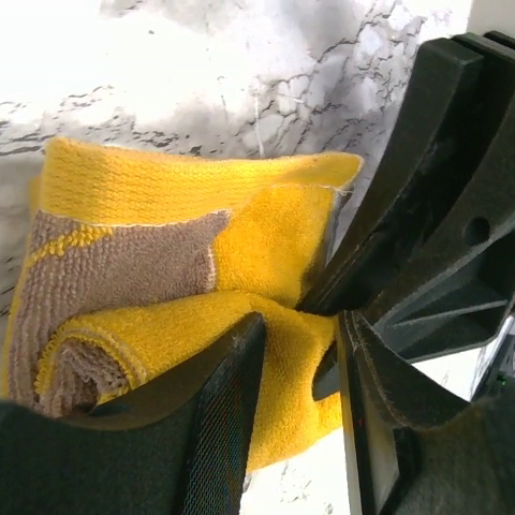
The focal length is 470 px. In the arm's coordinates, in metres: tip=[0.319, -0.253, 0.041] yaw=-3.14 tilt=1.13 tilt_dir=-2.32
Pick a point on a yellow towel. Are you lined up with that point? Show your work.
Yellow towel: pixel (175, 241)
Spot straight below the gripper: (285, 318)
Offset right in the image: about -0.035 m
Offset up in the image: about 0.028 m
Image right, in the arm's axes = (cos(yaw), sin(yaw)) = (cos(-3.14), sin(-3.14)) = (-1.000, -0.002)
Image up, in the arm's axes = (-sin(yaw), cos(yaw)) = (0.002, -1.000)
Move = offset right * image right + offset up * image up = -0.035 * (-1.000, -0.002) + 0.028 * (0.002, -1.000) = (0.035, -0.028) m
Target = tip + move = (0.319, -0.253) + (0.035, -0.028) = (0.354, -0.281) m
Distance to move = sqrt(0.035^2 + (-0.028)^2) = 0.045 m
Lined up (within 0.02 m)? 0.045 >= 0.02, so no
